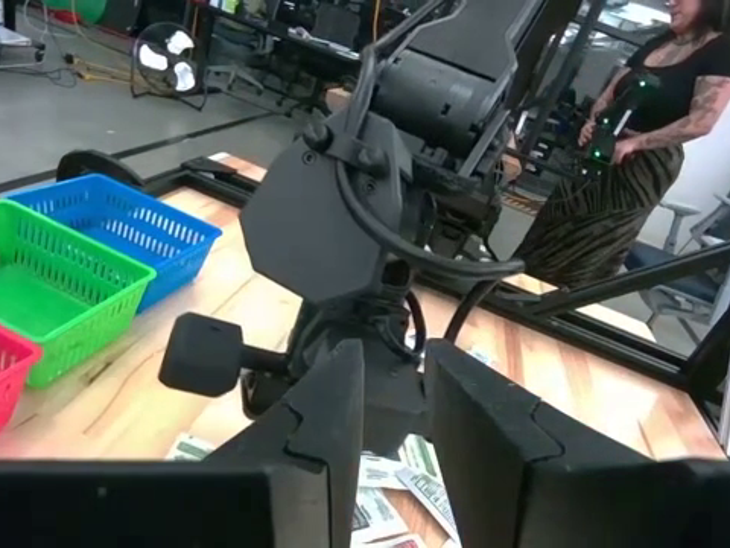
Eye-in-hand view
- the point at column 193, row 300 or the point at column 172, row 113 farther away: The point at column 172, row 113
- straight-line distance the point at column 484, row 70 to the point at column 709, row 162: 169.2 inches
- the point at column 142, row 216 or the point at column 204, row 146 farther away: The point at column 204, row 146
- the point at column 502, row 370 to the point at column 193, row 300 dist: 12.9 inches
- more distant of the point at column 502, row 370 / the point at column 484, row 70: The point at column 502, row 370
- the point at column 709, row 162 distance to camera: 145.0 inches
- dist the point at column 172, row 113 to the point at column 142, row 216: 143.2 inches
